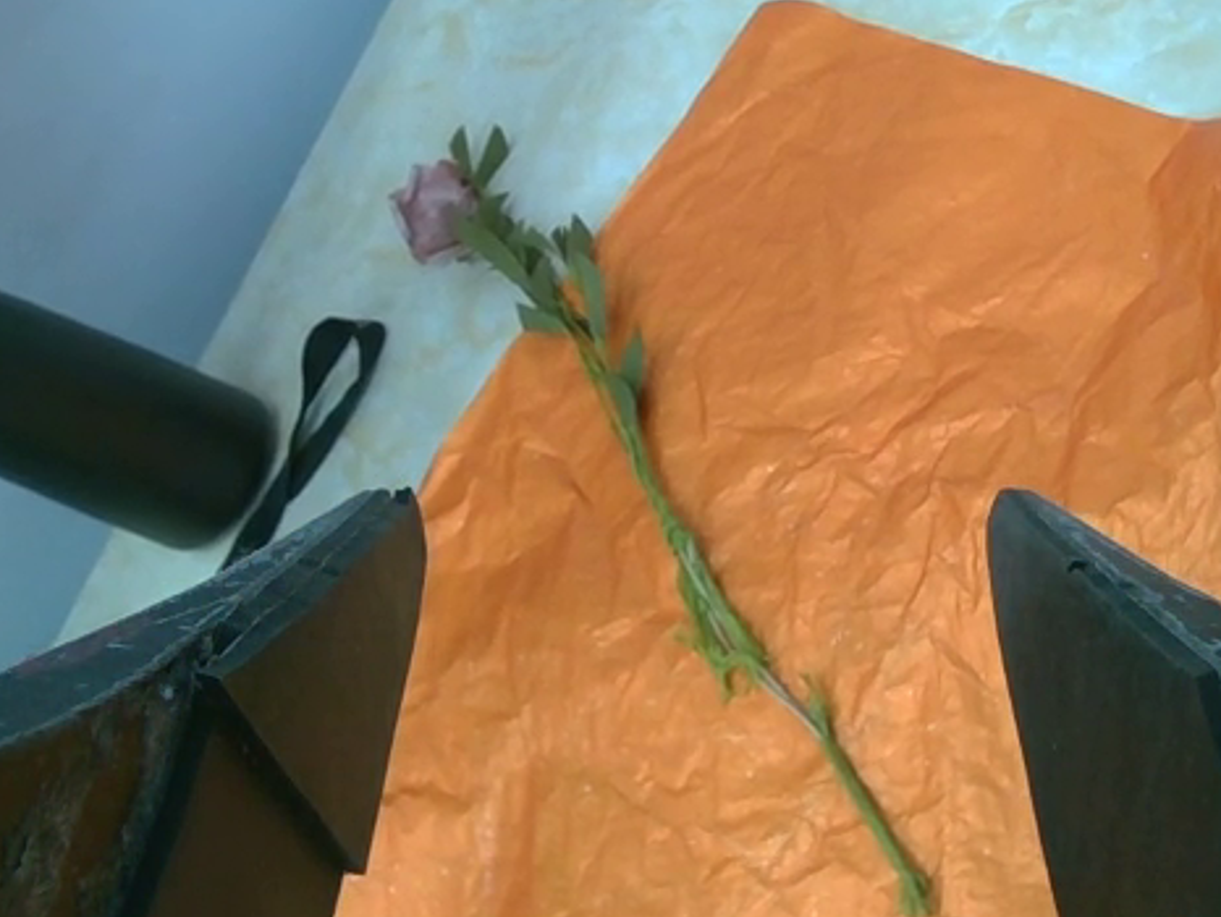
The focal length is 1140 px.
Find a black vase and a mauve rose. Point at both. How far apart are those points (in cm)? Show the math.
Black vase: pixel (27, 394), depth ≈ 55.3 cm
Mauve rose: pixel (436, 203), depth ≈ 61.5 cm
Difference in the image plane ≈ 21.2 cm
Depth difference = 61.5 − 55.3 = 6.2 cm
Distance = √(difference in the image plane² + depth difference²) = √(21.2² + 6.2²) = 22.1 cm
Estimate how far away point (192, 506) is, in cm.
62.3
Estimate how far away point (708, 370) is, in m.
0.498
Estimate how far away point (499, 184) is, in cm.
64.9
